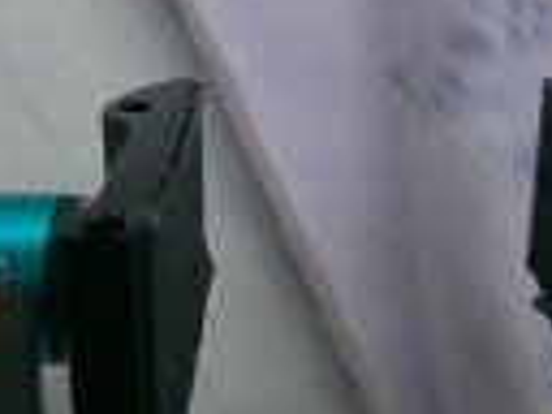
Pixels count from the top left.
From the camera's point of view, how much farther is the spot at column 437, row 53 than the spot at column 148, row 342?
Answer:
Roughly 8.6 centimetres.
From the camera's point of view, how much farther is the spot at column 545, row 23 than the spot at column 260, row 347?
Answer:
Roughly 5.0 centimetres.
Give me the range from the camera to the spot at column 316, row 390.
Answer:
12.6 centimetres, roughly.
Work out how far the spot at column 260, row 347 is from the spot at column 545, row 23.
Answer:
They're about 9.1 centimetres apart.
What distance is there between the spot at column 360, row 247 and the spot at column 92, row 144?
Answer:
Approximately 4.2 centimetres.
